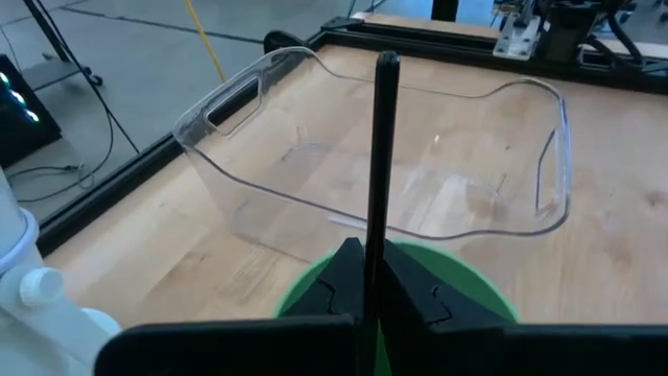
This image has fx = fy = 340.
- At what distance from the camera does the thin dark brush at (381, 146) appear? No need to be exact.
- About 3 in.
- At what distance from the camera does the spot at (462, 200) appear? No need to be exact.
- About 13 in.
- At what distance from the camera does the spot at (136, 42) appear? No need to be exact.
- About 121 in.
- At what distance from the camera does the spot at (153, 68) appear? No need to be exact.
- About 104 in.
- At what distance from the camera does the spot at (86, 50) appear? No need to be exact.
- About 117 in.
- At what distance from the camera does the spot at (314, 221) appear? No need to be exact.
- About 12 in.
